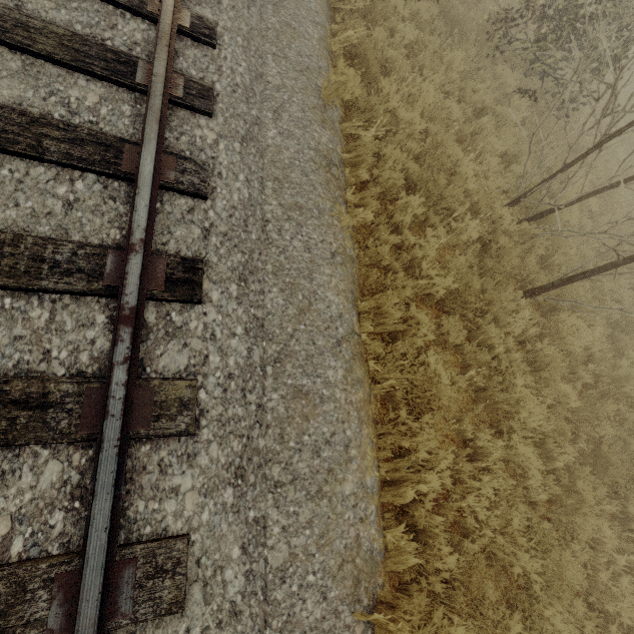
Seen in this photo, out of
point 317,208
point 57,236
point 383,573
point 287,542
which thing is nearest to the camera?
point 57,236

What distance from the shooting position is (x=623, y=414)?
5286 millimetres

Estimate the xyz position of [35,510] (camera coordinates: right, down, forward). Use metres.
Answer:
(-1.59, 1.09, 1.80)

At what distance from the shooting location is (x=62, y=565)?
1743mm

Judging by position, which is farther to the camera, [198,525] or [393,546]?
[393,546]

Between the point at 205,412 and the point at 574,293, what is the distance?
6.56 metres

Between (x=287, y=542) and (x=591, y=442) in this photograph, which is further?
(x=591, y=442)

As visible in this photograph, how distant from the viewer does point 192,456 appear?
87.3 inches

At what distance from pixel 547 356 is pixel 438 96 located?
16.5 ft

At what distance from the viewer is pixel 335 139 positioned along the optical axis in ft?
14.1

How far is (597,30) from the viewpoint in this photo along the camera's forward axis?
13.5ft

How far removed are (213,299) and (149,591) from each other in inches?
75.2

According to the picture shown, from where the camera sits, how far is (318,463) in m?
2.74

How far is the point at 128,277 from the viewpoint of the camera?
2.18m

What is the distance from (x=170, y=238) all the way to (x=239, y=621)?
2778 mm

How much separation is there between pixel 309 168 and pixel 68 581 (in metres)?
4.00

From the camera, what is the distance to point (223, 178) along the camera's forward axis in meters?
3.05

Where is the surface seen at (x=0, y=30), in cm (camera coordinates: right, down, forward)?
(-247, -224, 251)

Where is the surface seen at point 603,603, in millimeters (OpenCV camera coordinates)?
(3686, 3688, 4113)

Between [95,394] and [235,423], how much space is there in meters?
0.95

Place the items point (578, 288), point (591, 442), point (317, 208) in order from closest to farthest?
point (317, 208) → point (591, 442) → point (578, 288)

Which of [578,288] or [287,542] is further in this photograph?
[578,288]

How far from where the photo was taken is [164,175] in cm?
272
